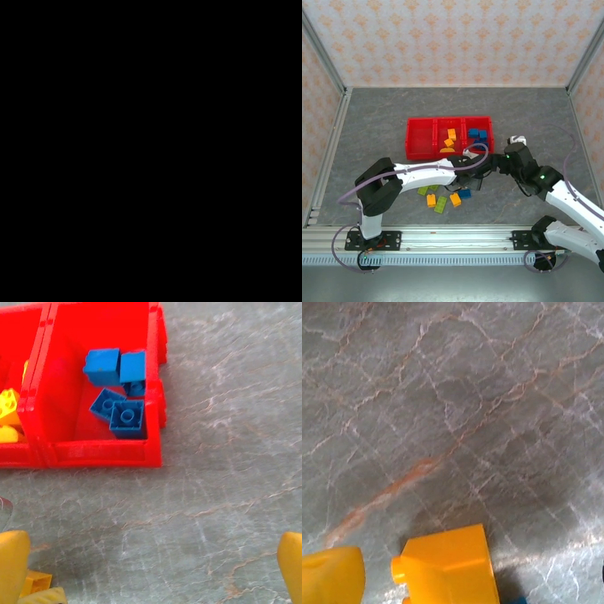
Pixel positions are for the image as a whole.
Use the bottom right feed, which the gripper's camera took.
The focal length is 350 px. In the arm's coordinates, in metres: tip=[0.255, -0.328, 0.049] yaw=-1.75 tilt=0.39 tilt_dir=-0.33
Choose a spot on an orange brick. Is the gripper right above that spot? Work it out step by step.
Orange brick: pixel (447, 584)
Where the gripper would land: (476, 548)
Gap right in the picture ≈ -0.008 m
Gap up in the picture ≈ -0.010 m
Picture right, in the arm's axes = (cos(yaw), sin(yaw)) = (cos(-1.75), sin(-1.75)) = (-0.178, -0.984)
Picture up, in the arm's axes = (-sin(yaw), cos(yaw)) = (0.984, -0.178)
Move = gap right × picture right + gap up × picture up = -0.008 × (-0.178, -0.984) + (-0.010) × (0.984, -0.178) = (-0.008, 0.010) m
New position = tip + move = (0.255, -0.328) + (-0.008, 0.010) = (0.247, -0.318) m
Length of the move = √((-0.008)² + 0.010²) = 0.013 m
Lined up (within 0.02 m)? 0.013 < 0.02, so yes
